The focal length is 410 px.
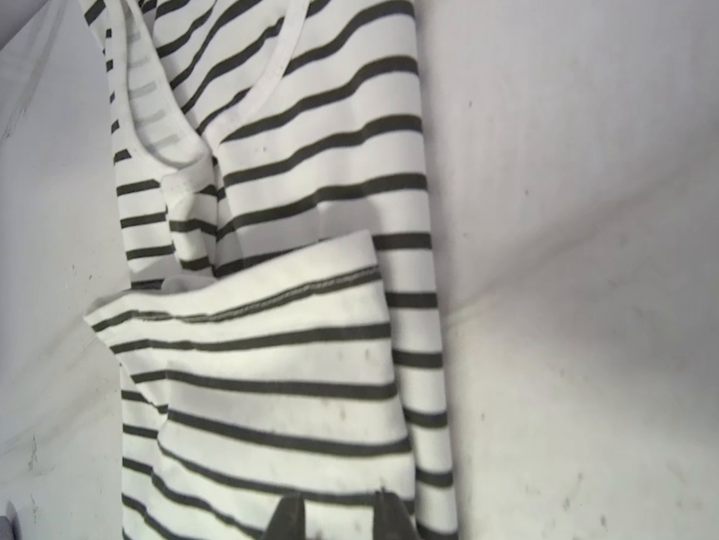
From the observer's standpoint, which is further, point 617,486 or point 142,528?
point 142,528

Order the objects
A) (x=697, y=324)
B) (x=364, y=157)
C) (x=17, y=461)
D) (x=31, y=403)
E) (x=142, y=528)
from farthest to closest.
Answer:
(x=17, y=461) → (x=31, y=403) → (x=142, y=528) → (x=364, y=157) → (x=697, y=324)

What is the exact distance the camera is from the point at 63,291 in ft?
1.127

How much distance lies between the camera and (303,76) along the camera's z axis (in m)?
0.176

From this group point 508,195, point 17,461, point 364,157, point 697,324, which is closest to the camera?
point 697,324

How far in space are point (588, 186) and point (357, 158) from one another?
0.076 meters

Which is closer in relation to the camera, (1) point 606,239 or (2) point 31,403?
(1) point 606,239

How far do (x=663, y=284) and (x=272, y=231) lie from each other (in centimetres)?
13.8

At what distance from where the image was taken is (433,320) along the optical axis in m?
0.139

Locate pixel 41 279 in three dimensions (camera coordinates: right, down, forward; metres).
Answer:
(-0.308, 0.008, 0.377)

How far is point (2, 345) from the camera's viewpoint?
1.525 feet

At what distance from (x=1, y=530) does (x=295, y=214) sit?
0.543 meters

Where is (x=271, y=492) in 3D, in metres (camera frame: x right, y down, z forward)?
(-0.034, 0.078, 0.151)

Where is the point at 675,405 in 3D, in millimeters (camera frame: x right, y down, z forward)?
(80, 32, 108)

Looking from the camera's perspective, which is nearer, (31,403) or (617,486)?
(617,486)

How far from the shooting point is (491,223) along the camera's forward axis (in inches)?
5.28

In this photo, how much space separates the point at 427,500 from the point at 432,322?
0.055 metres

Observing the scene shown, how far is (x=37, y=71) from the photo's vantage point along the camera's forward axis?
14.62 inches

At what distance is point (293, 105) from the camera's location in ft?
0.588

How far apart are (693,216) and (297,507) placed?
114 mm

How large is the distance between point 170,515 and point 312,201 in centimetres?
15.9

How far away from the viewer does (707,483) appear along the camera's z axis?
0.344ft

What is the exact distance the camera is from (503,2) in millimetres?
131
